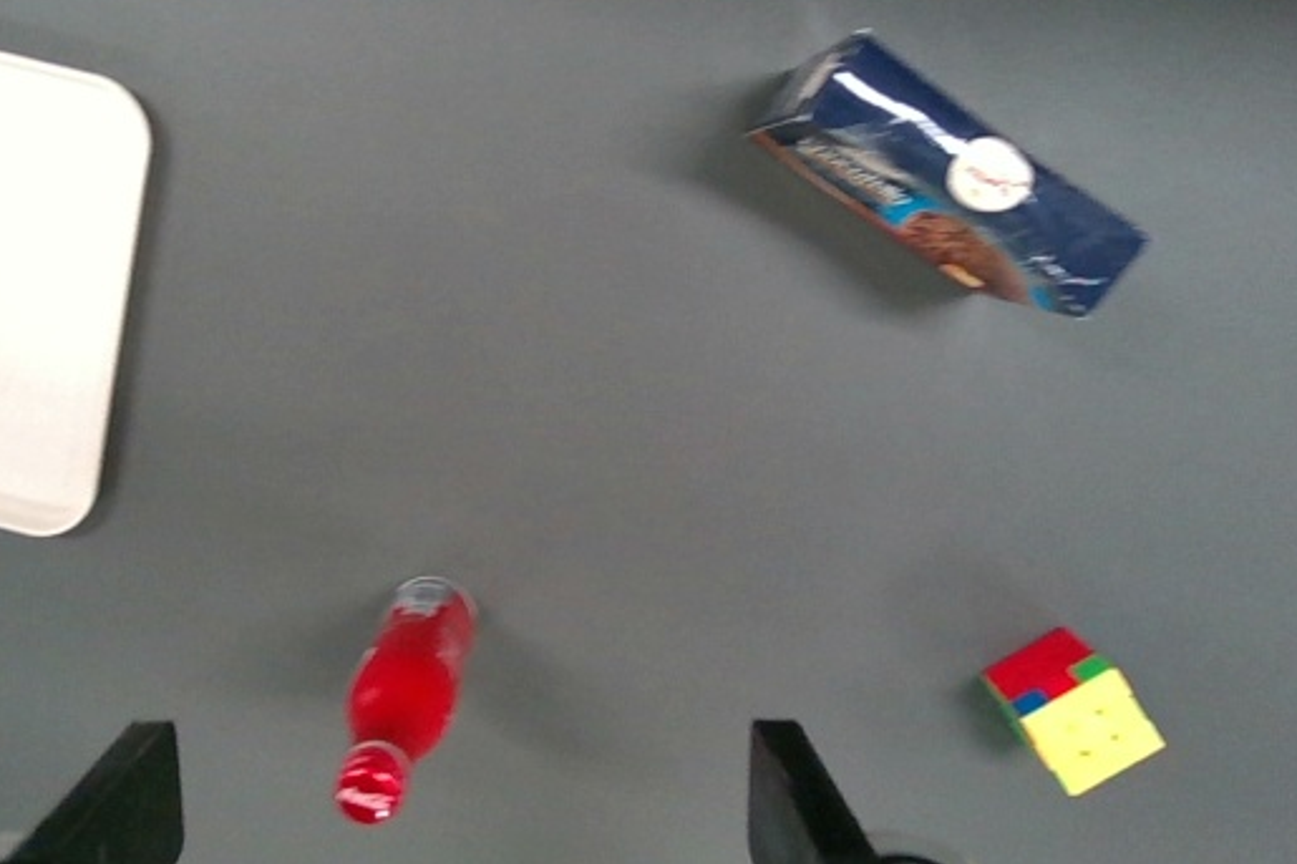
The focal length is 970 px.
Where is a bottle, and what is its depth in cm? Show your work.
Location: (406, 683)
Edges: (354, 678), (446, 723)
Span in pixels = √((446 − 354)² + (723 − 678)²) = 102 px
True span ≈ 5.0 cm
Distance from the camera = focal length × true span ÷ span in pixels = 970 × 5.0 ÷ 102 = 47.5 cm
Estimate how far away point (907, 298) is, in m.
0.537
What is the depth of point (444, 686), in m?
0.476
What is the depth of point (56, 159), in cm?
53.6
